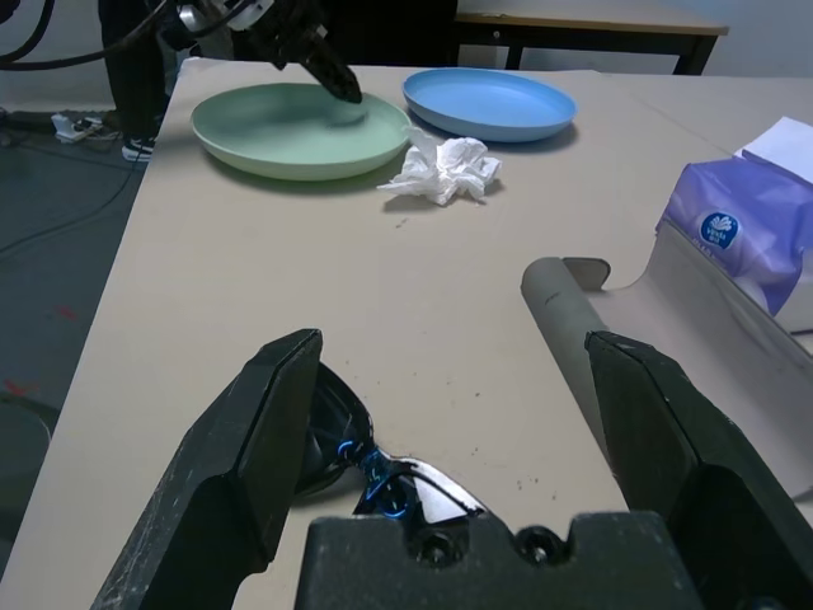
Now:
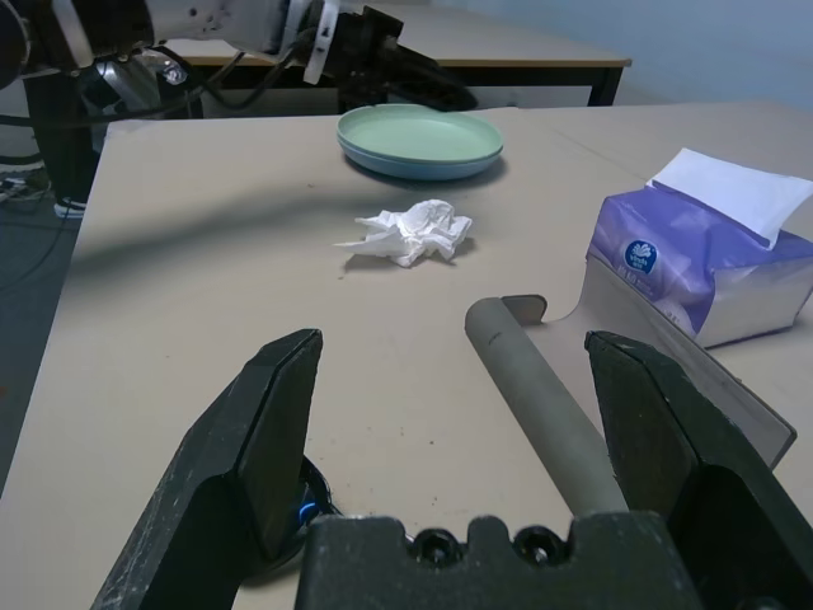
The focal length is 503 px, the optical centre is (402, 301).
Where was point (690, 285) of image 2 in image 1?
[772, 264]
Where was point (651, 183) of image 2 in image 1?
[740, 153]
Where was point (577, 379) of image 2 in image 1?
hidden
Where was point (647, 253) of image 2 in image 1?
[727, 227]
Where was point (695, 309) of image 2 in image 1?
[775, 290]
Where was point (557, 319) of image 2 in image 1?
[618, 288]
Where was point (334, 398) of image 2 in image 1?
[382, 341]
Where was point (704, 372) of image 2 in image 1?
[779, 353]
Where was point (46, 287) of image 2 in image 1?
[114, 225]
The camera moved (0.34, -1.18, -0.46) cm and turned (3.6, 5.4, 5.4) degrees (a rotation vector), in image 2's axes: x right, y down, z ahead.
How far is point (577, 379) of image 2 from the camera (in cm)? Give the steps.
Same point in image 1: hidden, so can't triangulate
Depth by eye ≈ 29.0 cm
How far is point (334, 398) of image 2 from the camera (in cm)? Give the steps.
Same point in image 1: (382, 341)
Lens distortion: small
Without the rotation = (382, 341) rotated by (-3.6, -5.4, -5.4) degrees = (339, 377)
Disparity in y = 377 − 398 = -21 px
Pixels from centre = 377 − 301 = 76 px
Depth = (focal length × move down − pixels from centre × move ahead) / disparity = (503 × (-1.18) − 76 × (-0.46)) / (-21) = (-593.54 − (-34.96)) / (-21) = -558.58 / (-21) = 26.6 cm
